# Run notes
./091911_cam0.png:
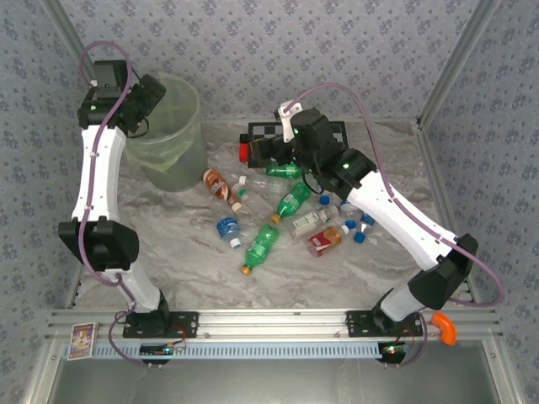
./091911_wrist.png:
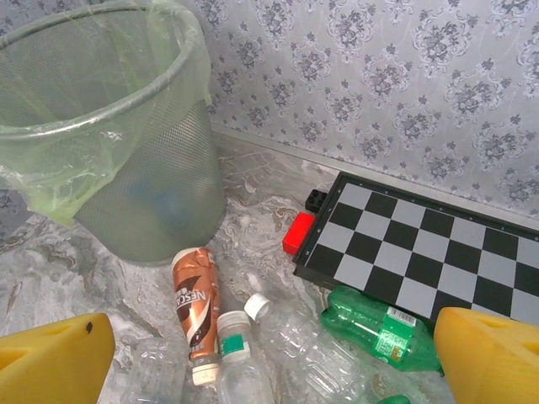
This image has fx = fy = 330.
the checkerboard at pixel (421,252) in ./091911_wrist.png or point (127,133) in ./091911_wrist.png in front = point (127,133) in ./091911_wrist.png
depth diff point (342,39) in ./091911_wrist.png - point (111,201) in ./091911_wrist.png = 100 millimetres
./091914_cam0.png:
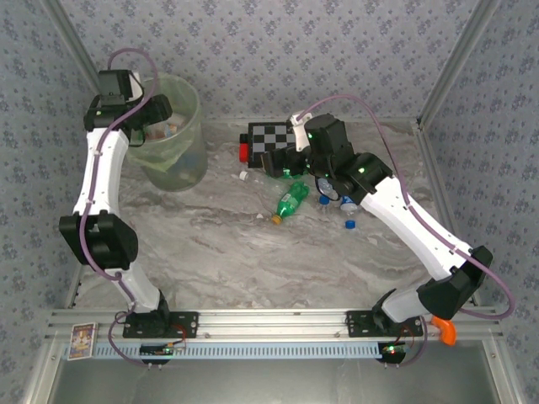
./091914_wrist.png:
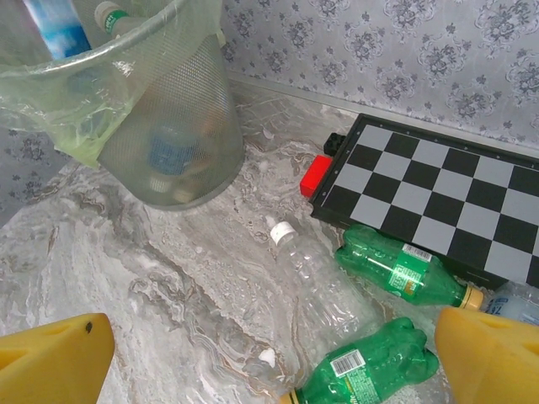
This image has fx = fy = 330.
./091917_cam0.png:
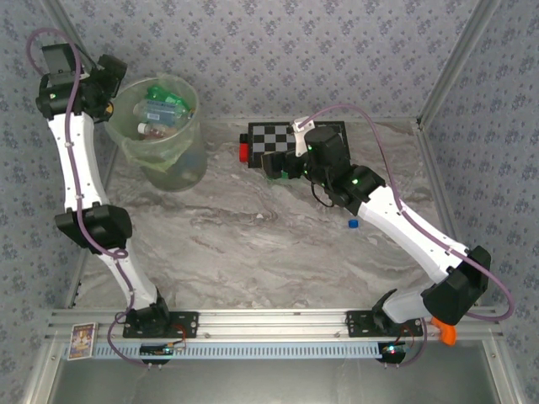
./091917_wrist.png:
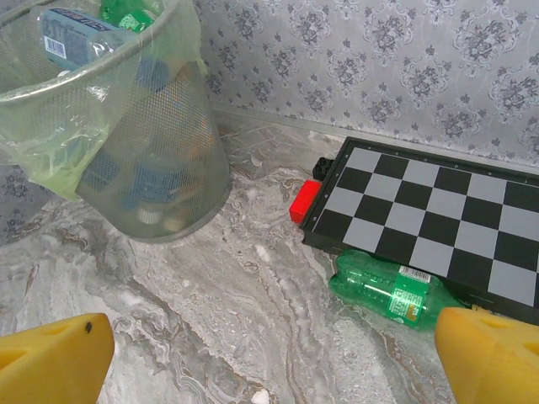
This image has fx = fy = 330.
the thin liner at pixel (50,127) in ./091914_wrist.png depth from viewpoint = 327 millimetres
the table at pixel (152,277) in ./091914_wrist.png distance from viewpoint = 472 millimetres
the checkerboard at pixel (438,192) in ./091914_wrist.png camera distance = 420 millimetres
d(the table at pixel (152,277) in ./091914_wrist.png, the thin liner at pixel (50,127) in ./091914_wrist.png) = 240 millimetres
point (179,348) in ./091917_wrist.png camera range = 402 millimetres
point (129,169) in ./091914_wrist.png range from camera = 424 millimetres
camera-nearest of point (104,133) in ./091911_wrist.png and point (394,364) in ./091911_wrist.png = point (104,133) in ./091911_wrist.png
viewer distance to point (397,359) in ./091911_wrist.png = 352 millimetres
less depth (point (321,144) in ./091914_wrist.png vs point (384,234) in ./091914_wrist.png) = point (384,234) in ./091914_wrist.png
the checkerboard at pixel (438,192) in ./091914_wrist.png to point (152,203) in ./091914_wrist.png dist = 412 millimetres
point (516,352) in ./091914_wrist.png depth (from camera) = 65 millimetres
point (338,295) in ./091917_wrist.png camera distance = 370 millimetres
